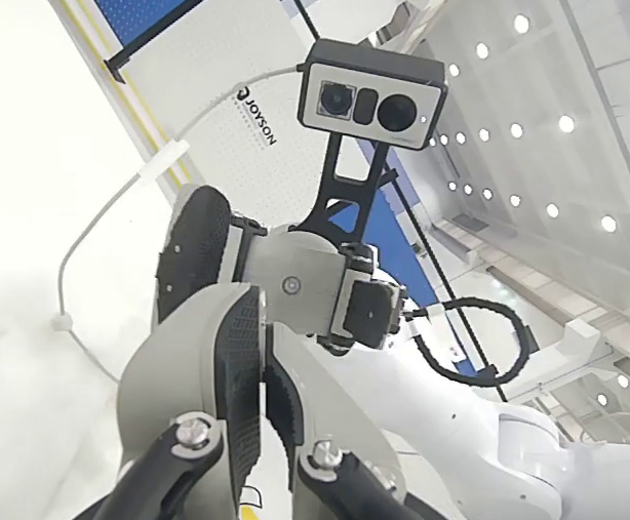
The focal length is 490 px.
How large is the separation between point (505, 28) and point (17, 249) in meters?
7.536

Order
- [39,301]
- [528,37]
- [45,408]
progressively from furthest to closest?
[528,37] → [39,301] → [45,408]

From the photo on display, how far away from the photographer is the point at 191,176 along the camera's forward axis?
10.844ft

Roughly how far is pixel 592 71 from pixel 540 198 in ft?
6.320

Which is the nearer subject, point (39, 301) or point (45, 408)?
point (45, 408)

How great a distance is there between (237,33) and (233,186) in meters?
0.879

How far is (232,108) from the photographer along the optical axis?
3098 mm

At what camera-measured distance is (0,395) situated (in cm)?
25.1

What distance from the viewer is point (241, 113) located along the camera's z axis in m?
3.100

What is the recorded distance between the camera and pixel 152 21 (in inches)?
118.04

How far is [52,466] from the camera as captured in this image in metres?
0.260

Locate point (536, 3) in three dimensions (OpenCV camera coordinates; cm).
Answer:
(257.2, -297.8, 627.2)

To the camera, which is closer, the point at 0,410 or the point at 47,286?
the point at 0,410

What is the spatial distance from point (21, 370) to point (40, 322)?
0.047m

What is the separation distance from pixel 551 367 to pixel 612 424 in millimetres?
1029

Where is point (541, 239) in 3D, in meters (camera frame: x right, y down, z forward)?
(3.399, -0.290, 7.758)

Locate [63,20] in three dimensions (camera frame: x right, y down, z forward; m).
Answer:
(-1.382, -1.322, 2.719)

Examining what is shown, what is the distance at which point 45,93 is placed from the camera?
1.630ft

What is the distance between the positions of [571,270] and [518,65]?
9.602 ft

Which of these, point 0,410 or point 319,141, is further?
point 319,141

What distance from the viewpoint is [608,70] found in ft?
19.982

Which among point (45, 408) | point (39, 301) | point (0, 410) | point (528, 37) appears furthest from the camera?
point (528, 37)

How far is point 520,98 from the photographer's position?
7.029 metres
